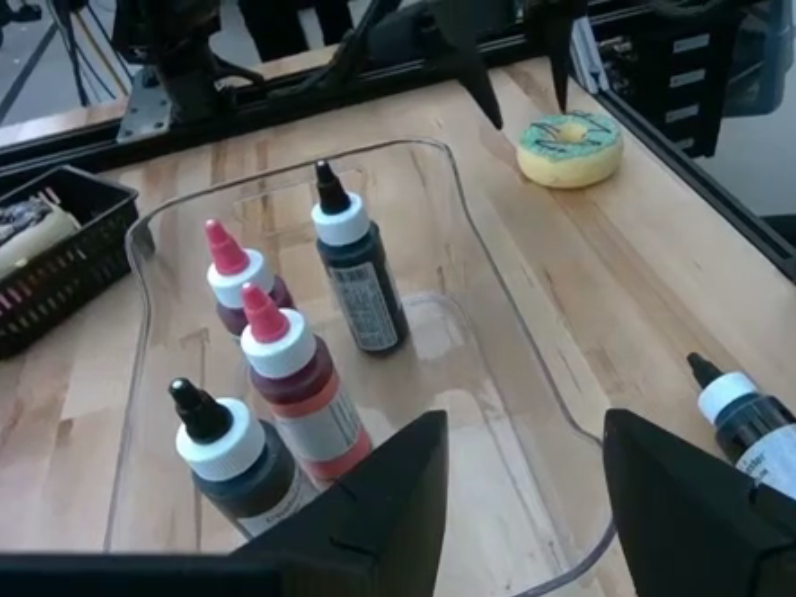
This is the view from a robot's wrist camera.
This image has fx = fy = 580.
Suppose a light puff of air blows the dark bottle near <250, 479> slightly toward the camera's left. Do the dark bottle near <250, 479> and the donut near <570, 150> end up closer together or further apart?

further apart

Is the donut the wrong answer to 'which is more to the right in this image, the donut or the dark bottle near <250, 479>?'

no

